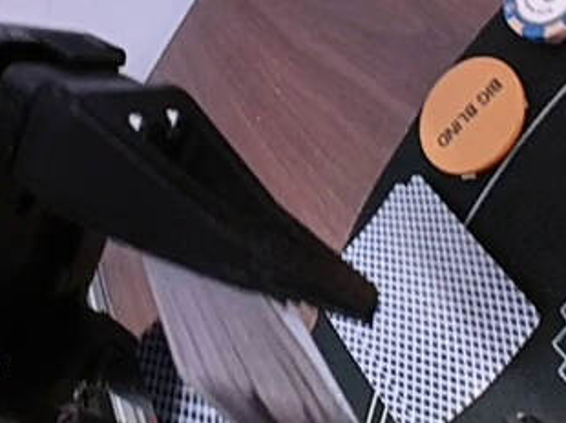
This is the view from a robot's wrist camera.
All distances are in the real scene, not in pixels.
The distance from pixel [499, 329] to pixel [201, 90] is 284 millimetres.
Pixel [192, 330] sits 107 millimetres from the camera.
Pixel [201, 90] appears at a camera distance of 420 millimetres.
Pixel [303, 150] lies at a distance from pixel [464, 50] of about 103 millimetres.
